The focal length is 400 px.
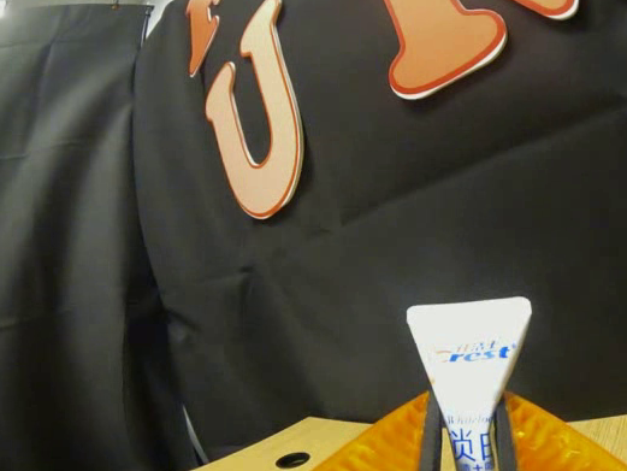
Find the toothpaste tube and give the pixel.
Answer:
(469, 363)

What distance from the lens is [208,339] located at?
73.5cm

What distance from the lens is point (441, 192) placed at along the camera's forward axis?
0.32m

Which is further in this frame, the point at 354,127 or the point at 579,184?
the point at 354,127

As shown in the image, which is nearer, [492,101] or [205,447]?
[492,101]

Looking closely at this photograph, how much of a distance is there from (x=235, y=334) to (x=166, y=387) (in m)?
0.28

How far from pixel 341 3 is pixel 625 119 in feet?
1.10

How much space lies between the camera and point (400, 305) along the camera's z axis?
39.5 centimetres

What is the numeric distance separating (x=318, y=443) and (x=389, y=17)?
0.61 metres

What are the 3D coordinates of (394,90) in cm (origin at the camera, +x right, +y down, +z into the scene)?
(6.8, -15.4, 33.6)

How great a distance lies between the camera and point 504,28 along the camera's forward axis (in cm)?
23.5

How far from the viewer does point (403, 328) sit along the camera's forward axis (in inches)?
15.65

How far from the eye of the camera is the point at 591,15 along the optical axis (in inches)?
7.04

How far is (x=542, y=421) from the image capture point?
9.5 cm

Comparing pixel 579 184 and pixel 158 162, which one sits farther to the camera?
pixel 158 162

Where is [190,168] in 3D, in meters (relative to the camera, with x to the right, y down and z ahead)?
(-0.270, -0.152, 0.781)

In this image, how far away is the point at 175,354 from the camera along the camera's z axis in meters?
0.78

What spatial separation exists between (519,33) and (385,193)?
0.691 ft
